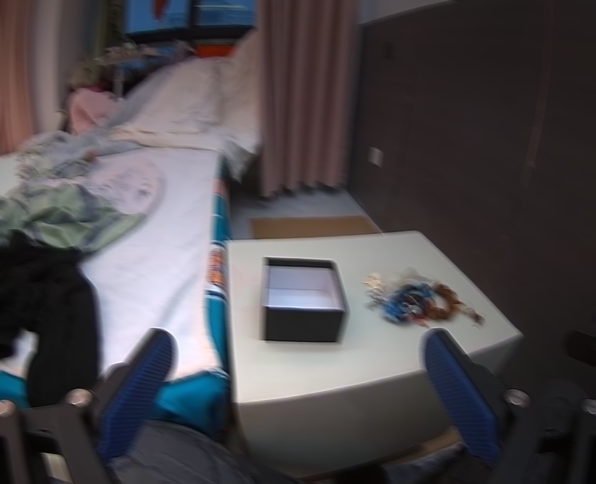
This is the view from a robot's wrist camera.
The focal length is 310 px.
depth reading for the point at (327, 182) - 208.2 cm.
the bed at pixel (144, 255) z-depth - 53.9 cm.
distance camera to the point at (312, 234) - 162.5 cm.
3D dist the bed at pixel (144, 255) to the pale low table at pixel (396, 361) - 47.1 cm.
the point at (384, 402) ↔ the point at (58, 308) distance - 46.8 cm.
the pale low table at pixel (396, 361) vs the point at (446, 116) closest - The pale low table at pixel (396, 361).
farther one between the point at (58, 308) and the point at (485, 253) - The point at (485, 253).
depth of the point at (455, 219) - 106.3 cm.
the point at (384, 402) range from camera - 36.9 cm.
